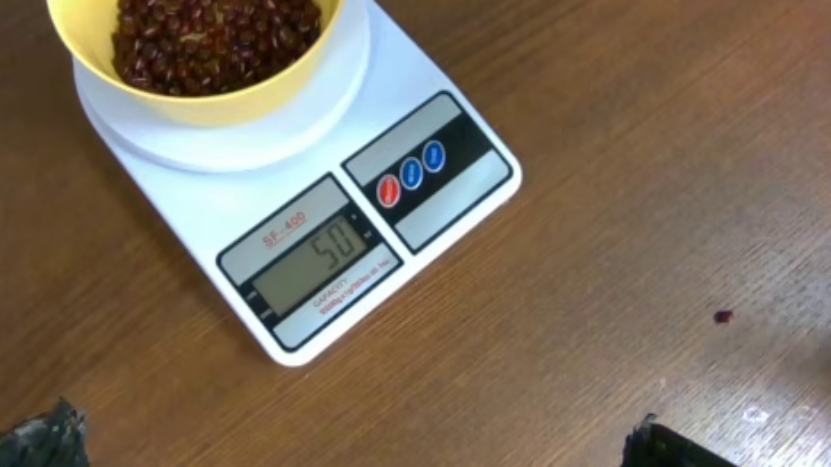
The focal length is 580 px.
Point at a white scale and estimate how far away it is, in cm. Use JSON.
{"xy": [316, 198], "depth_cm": 27.2}
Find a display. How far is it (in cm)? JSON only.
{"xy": [320, 259], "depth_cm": 26.8}
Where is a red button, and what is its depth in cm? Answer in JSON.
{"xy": [387, 184], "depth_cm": 27.8}
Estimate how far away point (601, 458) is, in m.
0.266
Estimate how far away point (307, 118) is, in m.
0.268
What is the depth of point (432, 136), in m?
0.285
